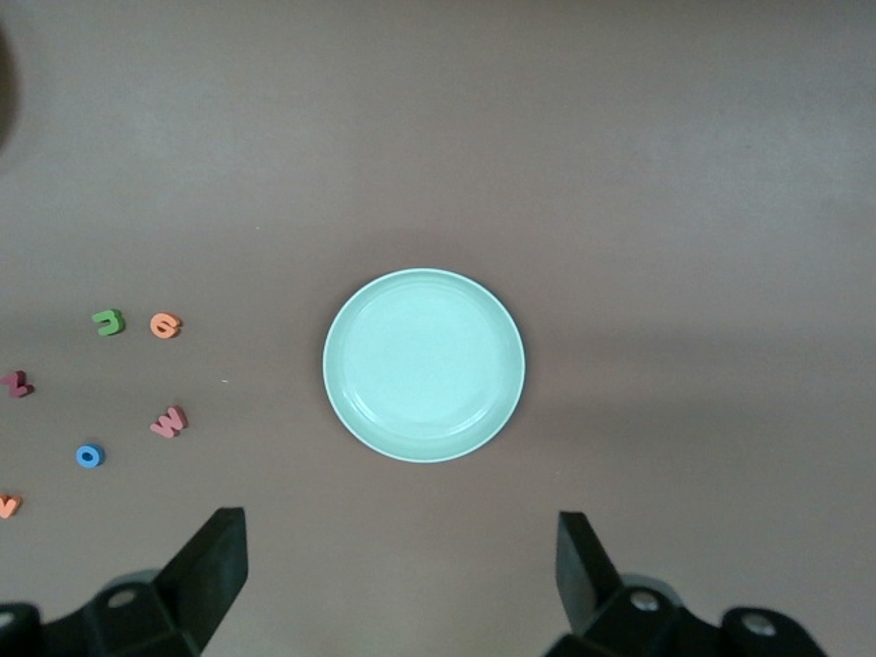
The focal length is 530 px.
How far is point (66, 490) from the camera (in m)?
0.578
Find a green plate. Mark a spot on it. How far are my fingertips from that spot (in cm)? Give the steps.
Where the fingertips would meet: at (406, 523), depth: about 16.4 cm
Green plate: at (426, 364), depth: about 54.0 cm
Forward = object depth - fingertip depth = 54.0 - 16.4 = 37.6 cm
Right of the fingertips: about -0.5 cm
Down from the fingertips: about -2.5 cm
Distance = sqrt(forward^2 + right^2 + down^2) = sqrt(37.6^2 + (-0.5)^2 + (-2.5)^2) = 37.7 cm
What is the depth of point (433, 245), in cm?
52.0
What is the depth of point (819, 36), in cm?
48.0
